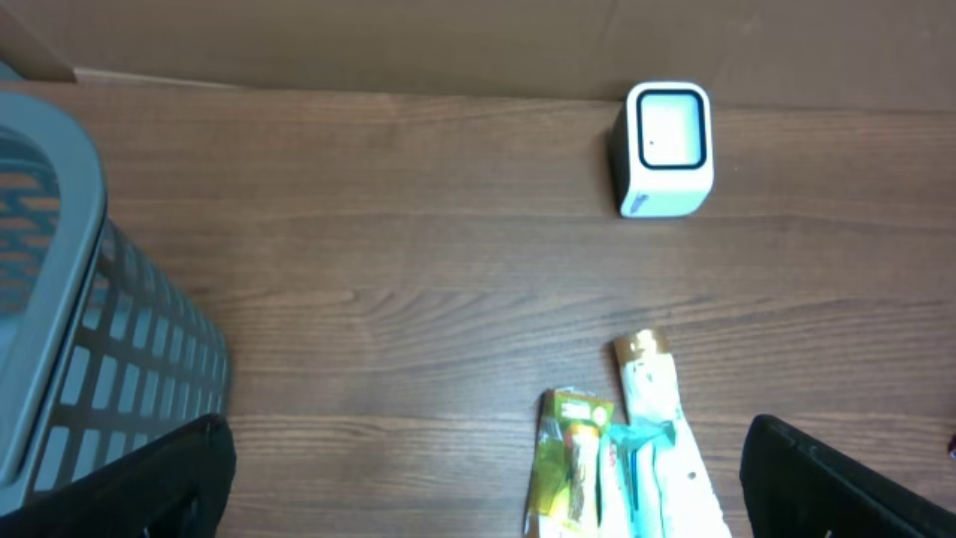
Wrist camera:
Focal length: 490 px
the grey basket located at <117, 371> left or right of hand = left
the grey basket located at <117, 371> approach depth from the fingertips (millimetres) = 140
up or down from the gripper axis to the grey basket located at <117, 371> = down
